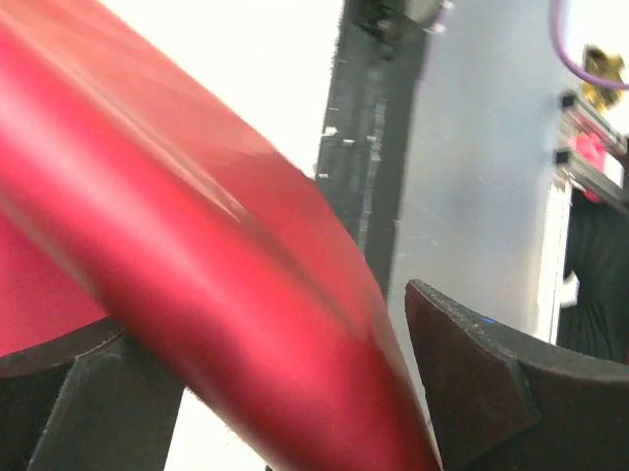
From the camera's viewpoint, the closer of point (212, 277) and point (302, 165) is point (212, 277).
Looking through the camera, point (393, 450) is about 9.0 centimetres away.
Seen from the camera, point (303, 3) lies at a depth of 39.3 centimetres.
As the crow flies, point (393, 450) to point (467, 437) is 1.9 centimetres.
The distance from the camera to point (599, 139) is 76.4 centimetres.
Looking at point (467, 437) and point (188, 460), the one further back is point (188, 460).
